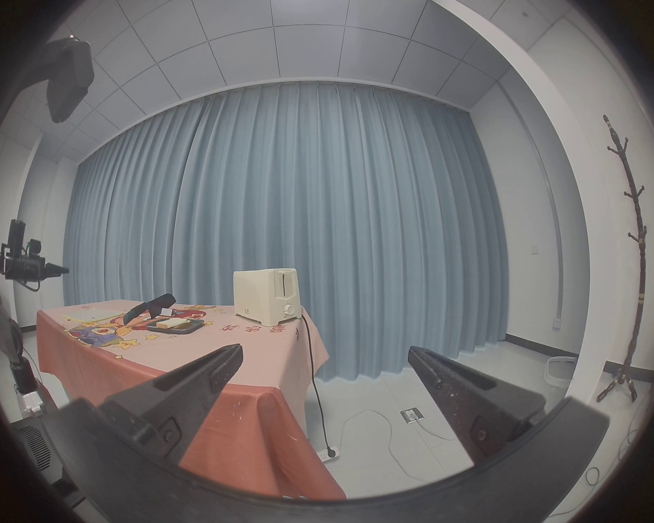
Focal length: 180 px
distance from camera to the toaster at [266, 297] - 47 centimetres
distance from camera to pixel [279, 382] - 22 centimetres
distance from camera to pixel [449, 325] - 135 centimetres
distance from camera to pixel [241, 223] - 123 centimetres
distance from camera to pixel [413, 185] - 135 centimetres
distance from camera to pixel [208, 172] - 124 centimetres
